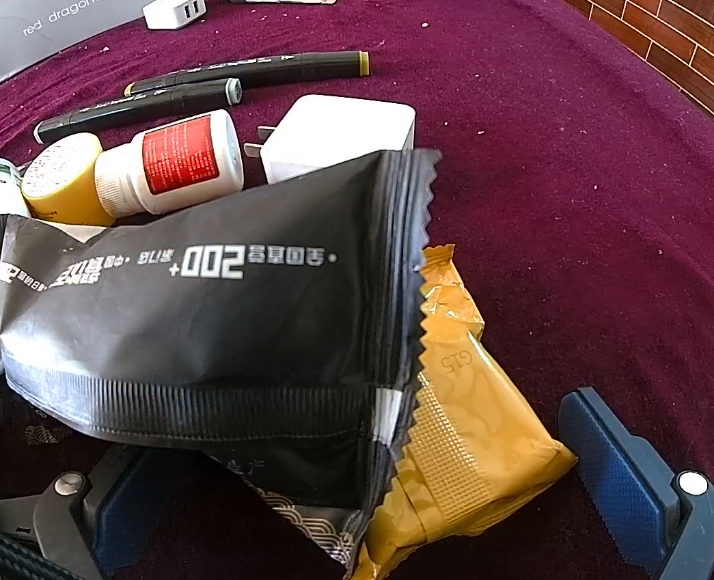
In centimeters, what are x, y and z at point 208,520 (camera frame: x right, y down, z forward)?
(-4.0, 6.2, 9.6)

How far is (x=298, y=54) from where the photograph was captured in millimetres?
202

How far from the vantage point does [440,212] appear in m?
0.151

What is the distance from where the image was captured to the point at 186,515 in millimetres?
97

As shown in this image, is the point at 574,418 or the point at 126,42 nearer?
the point at 574,418

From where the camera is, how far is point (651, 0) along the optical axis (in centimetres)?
52.3

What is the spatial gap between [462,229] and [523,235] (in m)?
0.023

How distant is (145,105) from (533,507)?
24.7 centimetres

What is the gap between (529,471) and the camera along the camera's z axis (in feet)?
0.255

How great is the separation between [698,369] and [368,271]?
0.126m

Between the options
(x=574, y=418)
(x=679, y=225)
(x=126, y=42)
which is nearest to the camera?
(x=574, y=418)

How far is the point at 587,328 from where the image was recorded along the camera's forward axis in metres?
0.121

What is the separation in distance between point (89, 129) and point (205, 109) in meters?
0.077

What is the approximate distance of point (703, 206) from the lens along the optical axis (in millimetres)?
147

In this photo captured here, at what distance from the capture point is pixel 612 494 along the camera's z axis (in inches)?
2.95

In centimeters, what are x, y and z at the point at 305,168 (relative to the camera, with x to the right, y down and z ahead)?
(-1.8, -4.1, 14.0)

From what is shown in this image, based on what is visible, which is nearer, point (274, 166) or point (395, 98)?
point (274, 166)

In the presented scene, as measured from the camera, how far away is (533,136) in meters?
0.176

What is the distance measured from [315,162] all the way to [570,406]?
11.0cm

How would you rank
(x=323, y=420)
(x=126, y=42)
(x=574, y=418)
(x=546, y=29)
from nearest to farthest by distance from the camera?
(x=323, y=420)
(x=574, y=418)
(x=546, y=29)
(x=126, y=42)

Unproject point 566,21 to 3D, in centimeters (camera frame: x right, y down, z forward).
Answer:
(16.2, -21.0, 25.2)

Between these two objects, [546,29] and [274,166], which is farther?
[546,29]

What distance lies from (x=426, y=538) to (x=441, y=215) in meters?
0.111
